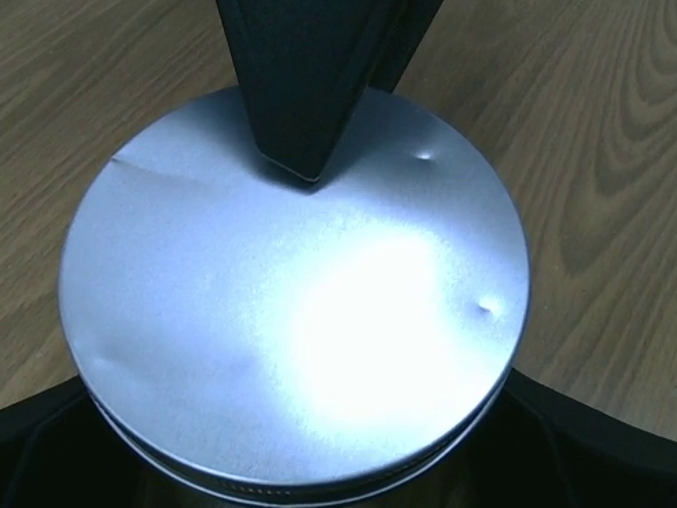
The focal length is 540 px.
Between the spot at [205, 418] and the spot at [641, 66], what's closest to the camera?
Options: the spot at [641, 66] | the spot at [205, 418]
the spot at [205, 418]

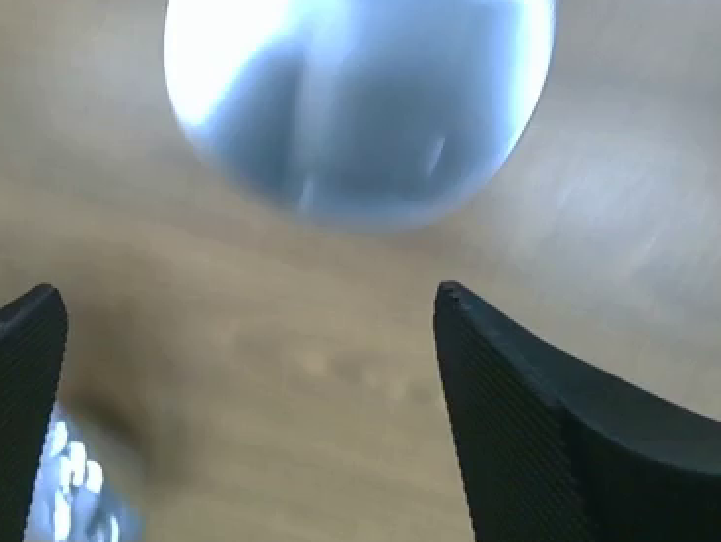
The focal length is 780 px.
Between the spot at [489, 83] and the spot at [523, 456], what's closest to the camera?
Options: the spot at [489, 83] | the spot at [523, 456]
the spot at [523, 456]

